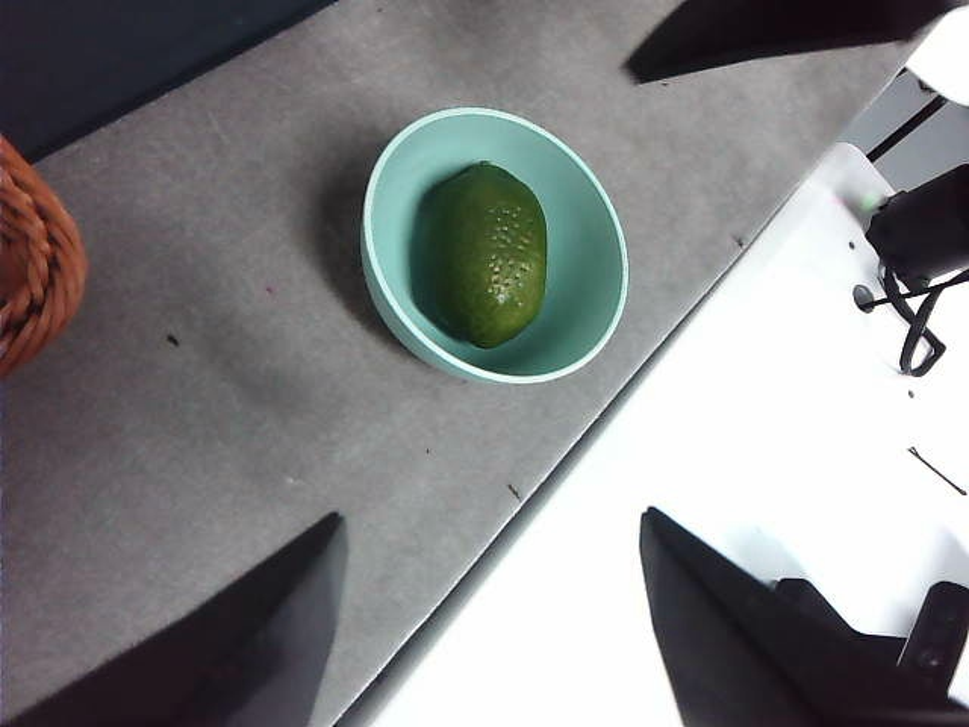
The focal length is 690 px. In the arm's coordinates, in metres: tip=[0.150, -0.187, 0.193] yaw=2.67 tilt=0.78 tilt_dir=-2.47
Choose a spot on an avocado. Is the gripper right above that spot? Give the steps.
Avocado: pixel (482, 252)
Spot straight below the gripper: (334, 572)
Error right in the picture ≈ 0.041 m
Error up in the picture ≈ 0.126 m
Picture right, in the arm's axes = (cos(yaw), sin(yaw)) = (cos(2.67), sin(2.67)) = (-0.891, 0.454)
Picture up, in the arm's axes = (-sin(yaw), cos(yaw)) = (-0.454, -0.891)
Move = error right × picture right + error up × picture up = 0.041 × (-0.891, 0.454) + 0.126 × (-0.454, -0.891) = (-0.094, -0.094) m
New position = tip + move = (0.150, -0.187) + (-0.094, -0.094) = (0.056, -0.281) m
Distance to move = √((-0.094)² + (-0.094)²) = 0.133 m
Lined up (within 0.02 m)? 0.133 ≥ 0.02, so no
